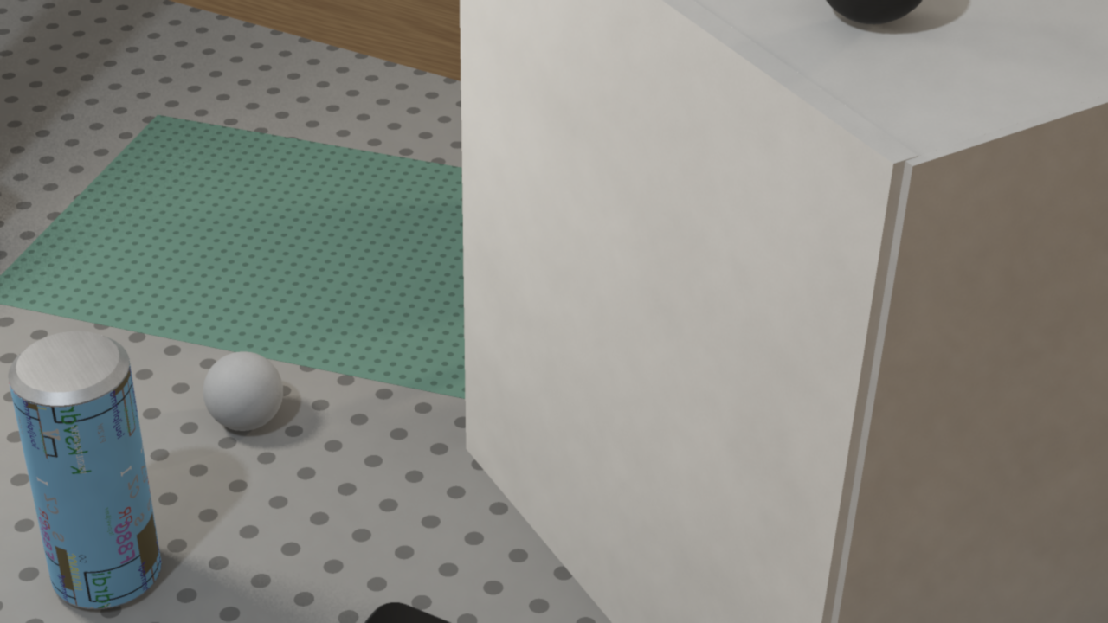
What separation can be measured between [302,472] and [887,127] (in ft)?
1.494

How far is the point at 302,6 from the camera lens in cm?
344.5

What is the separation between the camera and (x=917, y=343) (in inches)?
23.44

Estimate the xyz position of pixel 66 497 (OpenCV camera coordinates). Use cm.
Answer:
(-22.2, 8.4, 79.0)

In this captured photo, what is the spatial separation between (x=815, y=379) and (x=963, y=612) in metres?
0.154

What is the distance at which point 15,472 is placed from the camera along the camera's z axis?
91.7 cm

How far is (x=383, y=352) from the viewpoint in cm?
100.6

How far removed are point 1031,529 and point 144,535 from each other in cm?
40.7

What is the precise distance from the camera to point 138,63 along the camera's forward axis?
1.284m

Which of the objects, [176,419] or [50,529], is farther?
[176,419]

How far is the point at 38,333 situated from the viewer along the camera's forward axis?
1.015 meters

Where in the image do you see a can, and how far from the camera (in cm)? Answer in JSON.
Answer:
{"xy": [86, 467], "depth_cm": 78.1}

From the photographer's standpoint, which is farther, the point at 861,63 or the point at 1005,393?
the point at 1005,393

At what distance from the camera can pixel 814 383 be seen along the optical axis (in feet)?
2.034

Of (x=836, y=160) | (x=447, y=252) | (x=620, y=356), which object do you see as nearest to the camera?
(x=836, y=160)

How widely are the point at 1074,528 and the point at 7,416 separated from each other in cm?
56.7

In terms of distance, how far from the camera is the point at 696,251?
665 millimetres

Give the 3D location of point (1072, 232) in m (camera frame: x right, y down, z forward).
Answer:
(0.182, -0.028, 0.609)
